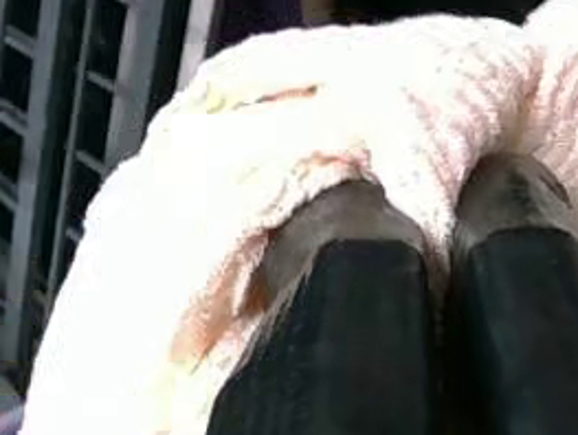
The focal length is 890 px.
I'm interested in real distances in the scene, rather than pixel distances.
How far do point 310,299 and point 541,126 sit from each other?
4.6 cm

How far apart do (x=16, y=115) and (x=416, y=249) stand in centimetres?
159.3

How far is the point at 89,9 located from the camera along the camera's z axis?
55.62 inches

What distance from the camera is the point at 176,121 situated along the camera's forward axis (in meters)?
0.113

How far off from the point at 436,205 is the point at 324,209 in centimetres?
1.0

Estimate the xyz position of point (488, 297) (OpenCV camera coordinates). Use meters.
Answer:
(0.015, 0.006, 0.067)

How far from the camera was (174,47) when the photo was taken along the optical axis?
1406mm

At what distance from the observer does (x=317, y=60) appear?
0.349 feet

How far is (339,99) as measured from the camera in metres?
0.097

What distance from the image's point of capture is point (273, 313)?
0.074 metres

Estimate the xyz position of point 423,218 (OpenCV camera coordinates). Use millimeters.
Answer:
(12, 0, 81)

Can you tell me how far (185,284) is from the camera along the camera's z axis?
9.3cm

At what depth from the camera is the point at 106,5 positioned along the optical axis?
1411mm

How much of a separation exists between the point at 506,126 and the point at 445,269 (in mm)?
25

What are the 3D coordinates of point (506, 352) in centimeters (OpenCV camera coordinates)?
(1.5, 0.9, 6.3)

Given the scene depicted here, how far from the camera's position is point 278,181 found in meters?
0.091

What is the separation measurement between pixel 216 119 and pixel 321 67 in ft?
0.046
